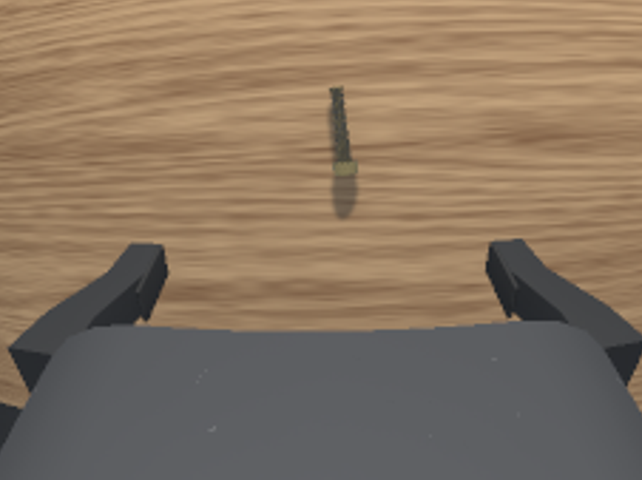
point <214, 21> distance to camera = 9.4 in.
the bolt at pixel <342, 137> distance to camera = 9.3 in.
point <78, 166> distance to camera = 10.6 in.
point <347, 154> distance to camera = 9.4 in.
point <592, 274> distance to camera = 9.7 in.
